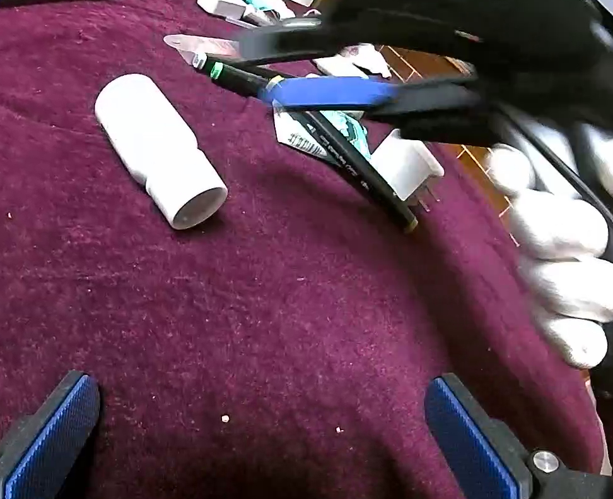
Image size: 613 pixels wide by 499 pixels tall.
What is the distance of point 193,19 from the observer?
33.8 cm

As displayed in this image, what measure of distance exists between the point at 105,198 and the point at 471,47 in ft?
0.516

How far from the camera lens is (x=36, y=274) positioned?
111mm

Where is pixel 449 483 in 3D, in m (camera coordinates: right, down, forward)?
(0.074, 0.112, 0.156)

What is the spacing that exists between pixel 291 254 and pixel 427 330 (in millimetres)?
95

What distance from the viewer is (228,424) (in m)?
0.120

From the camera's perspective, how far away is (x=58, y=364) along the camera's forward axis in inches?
3.88

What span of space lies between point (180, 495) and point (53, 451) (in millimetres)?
45

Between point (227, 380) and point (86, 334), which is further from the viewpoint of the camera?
point (227, 380)

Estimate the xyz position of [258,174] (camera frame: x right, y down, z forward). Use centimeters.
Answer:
(-2.7, -4.4, 22.0)

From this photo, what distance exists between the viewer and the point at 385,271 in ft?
0.756

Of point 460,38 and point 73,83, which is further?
point 73,83

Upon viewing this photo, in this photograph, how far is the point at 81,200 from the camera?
0.461 ft

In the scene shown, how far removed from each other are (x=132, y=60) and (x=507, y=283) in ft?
1.224

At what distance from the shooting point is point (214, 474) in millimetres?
106

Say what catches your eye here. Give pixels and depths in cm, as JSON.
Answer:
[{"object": "white bottle", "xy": [161, 150], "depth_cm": 15.1}, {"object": "maroon cloth", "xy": [131, 314], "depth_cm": 12.5}, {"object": "white plug", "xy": [408, 169], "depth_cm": 28.6}]

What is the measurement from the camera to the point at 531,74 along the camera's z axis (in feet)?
0.363

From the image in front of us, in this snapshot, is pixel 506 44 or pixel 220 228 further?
pixel 220 228
